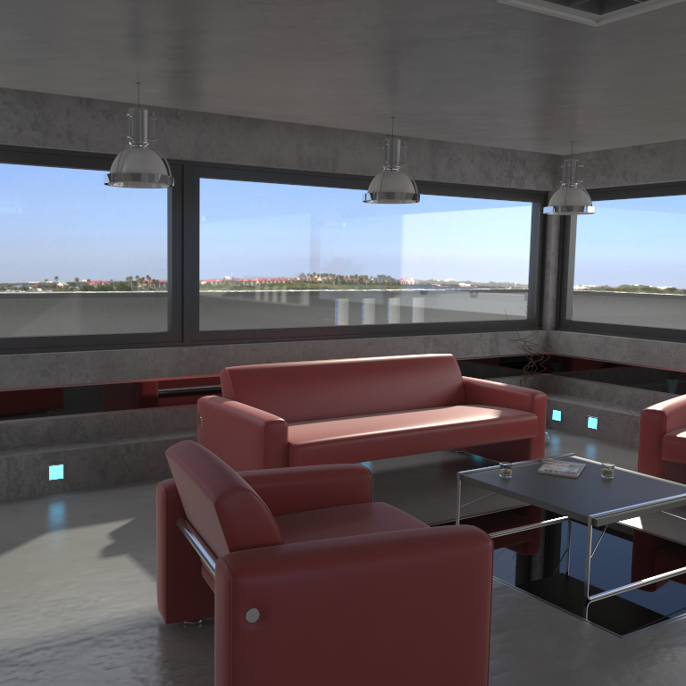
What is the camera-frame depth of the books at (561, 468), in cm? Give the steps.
Opposite edges: (541, 465), (582, 470)
Actual size across the line of sight ≈ 25.3 cm
Apparent size = √((582 - 541)² + (470 - 465)²) = 41 px
Focal length ≈ 790 px
Distance from the camera = focal length · actual size / apparent size = 790 · 25.3 / 41 = 487.5 cm
